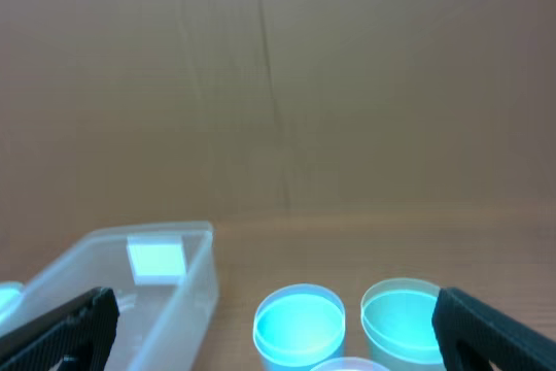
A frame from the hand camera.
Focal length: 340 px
Query: My hand camera: how far up or down to the container at 300,313 from my aim?
Result: 16.7 centimetres down
Query: Measure the sideways offset of the container at 300,313 from the jaws.
Result: 2.6 centimetres to the right
Query: Would the container at 300,313 remain out ahead of the end effector after it moves 7.3 centimetres forward? Reply YES or NO.
Result: YES
